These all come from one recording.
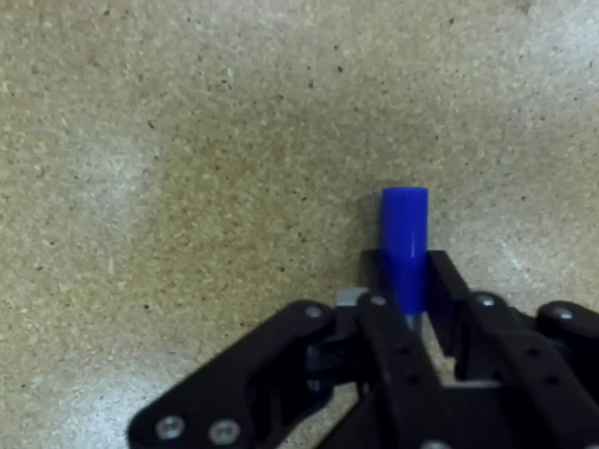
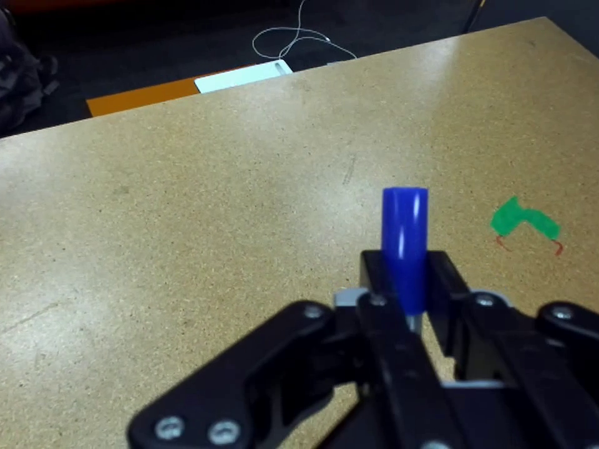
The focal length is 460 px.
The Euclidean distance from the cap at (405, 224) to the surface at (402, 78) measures 0.49 metres.
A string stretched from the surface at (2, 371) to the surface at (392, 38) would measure 2.03 metres.
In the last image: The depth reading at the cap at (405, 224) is 0.16 metres.
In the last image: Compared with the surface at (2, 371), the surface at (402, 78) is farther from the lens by 0.26 metres.
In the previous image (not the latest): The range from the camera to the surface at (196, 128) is 0.18 metres.
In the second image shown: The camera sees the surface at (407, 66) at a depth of 0.62 metres.
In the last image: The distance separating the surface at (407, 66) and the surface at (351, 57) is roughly 1.37 metres.
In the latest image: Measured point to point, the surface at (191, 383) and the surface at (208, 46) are 1.91 metres apart.
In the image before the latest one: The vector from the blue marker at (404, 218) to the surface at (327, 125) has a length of 0.05 metres.
